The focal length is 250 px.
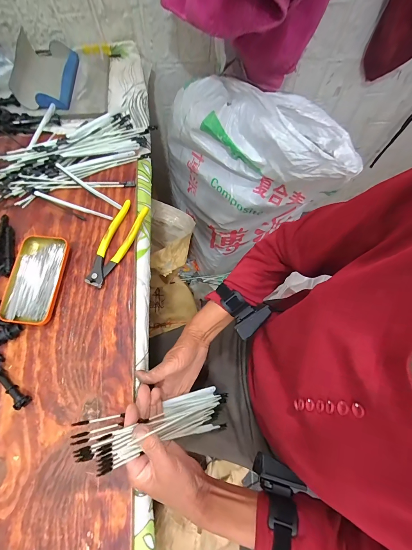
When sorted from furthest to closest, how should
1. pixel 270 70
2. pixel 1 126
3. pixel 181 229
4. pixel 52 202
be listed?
pixel 181 229 → pixel 270 70 → pixel 1 126 → pixel 52 202

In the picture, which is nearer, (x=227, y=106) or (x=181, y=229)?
(x=227, y=106)

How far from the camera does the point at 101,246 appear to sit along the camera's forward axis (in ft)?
1.38

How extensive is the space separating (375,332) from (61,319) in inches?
16.06

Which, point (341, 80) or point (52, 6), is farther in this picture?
point (341, 80)

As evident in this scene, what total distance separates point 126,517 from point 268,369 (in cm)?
27.1

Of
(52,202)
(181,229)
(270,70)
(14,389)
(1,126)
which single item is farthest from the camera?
(181,229)

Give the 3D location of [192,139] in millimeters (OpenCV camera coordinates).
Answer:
(-35, -317, 616)

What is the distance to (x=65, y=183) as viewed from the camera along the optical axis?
0.46 metres

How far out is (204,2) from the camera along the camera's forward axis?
407mm

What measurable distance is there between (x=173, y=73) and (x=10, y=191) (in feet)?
1.67

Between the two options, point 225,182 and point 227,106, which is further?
point 225,182

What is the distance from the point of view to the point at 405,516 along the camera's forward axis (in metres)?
0.17

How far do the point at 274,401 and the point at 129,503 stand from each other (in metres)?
0.23

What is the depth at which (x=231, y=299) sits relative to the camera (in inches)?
16.34

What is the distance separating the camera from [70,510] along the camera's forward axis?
0.29 metres

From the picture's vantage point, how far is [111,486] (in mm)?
307

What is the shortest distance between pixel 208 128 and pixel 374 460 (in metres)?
0.61

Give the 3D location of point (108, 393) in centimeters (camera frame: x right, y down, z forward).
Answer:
(-14.1, 17.3, 34.7)

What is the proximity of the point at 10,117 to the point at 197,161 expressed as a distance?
403 mm

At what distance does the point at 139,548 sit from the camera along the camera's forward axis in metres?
0.29

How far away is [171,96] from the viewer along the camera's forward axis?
0.72 meters

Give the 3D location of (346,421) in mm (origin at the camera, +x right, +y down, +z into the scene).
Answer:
(126, 133, 221)
